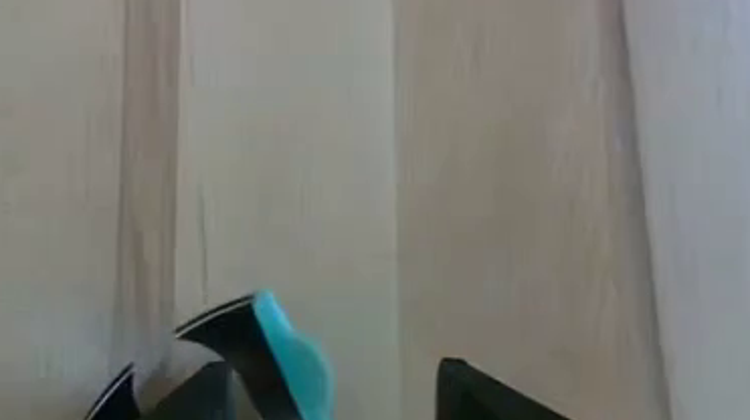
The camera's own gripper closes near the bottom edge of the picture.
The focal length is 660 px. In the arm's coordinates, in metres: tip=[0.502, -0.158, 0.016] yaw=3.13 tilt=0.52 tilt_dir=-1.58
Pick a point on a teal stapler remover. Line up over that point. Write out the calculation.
Teal stapler remover: at (288, 394)
Spot straight below the gripper: (341, 395)
Gap right in the image ~ -0.010 m
Gap up in the image ~ 0.000 m
Image right, in the arm's axes = (cos(yaw), sin(yaw)) = (cos(3.13), sin(3.13)) = (-1.000, 0.012)
Image up, in the arm's axes = (-sin(yaw), cos(yaw)) = (-0.012, -1.000)
Move = gap right * image right + gap up * image up = -0.010 * (-1.000, 0.012) + 0.000 * (-0.012, -1.000) = (0.010, 0.000) m
New position = tip + move = (0.502, -0.158) + (0.010, 0.000) = (0.512, -0.158) m
Length of the move = sqrt(0.010**2 + 0.000**2) = 0.010 m
Lined up before the move (within 0.02 m)? 0.010 < 0.02, so yes
